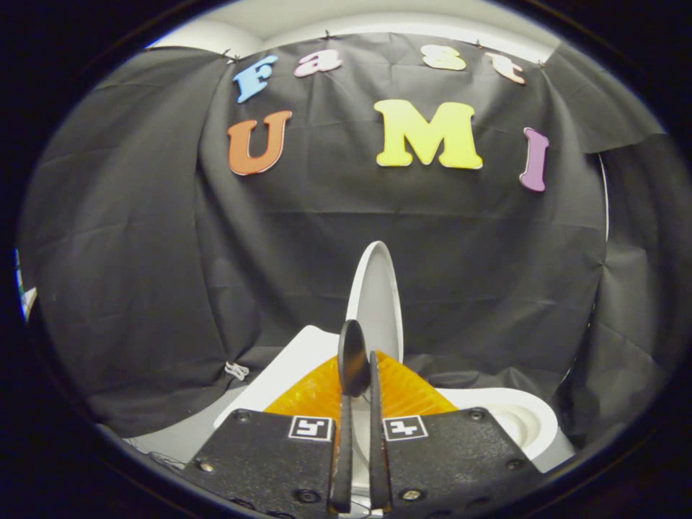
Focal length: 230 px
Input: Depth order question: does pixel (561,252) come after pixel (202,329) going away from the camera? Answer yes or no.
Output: No.
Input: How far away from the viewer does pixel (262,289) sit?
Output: Approximately 107.9 centimeters.
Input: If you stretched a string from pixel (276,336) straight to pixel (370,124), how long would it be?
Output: approx 124.3 centimeters
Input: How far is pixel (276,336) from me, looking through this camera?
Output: Around 116.4 centimeters.
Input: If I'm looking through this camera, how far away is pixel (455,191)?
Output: Its depth is about 75.3 centimeters.
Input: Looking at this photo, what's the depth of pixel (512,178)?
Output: Maybe 66.9 centimeters.
